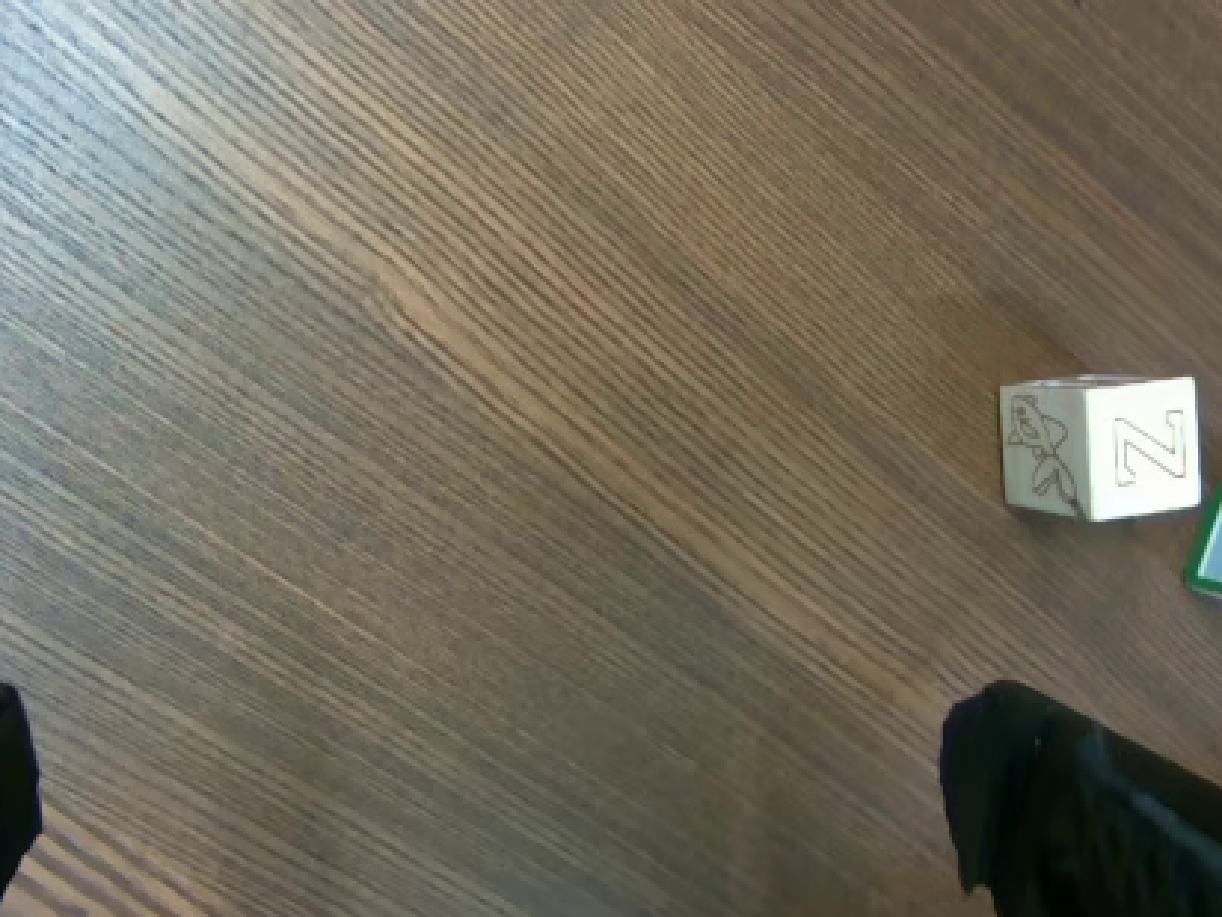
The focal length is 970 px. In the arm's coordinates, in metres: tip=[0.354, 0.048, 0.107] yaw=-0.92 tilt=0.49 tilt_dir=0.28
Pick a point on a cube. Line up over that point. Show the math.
Cube: pixel (1092, 431)
Going straight down, the gripper lands at: (400, 543)
Error right in the picture ≈ 0.150 m
Error up in the picture ≈ 0.027 m
Picture right, in the arm's axes = (cos(yaw), sin(yaw)) = (cos(-0.92), sin(-0.92)) = (0.606, -0.796)
Picture up, in the arm's axes = (-sin(yaw), cos(yaw)) = (0.796, 0.606)
Move = error right × picture right + error up × picture up = 0.150 × (0.606, -0.796) + 0.027 × (0.796, 0.606) = (0.112, -0.103) m
Goal = tip + move = (0.354, 0.048) + (0.112, -0.103) = (0.466, -0.055) m
Length of the move = √(0.112² + (-0.103)²) = 0.152 m
Lined up already (within 0.02 m)? 0.152 ≥ 0.02, so no
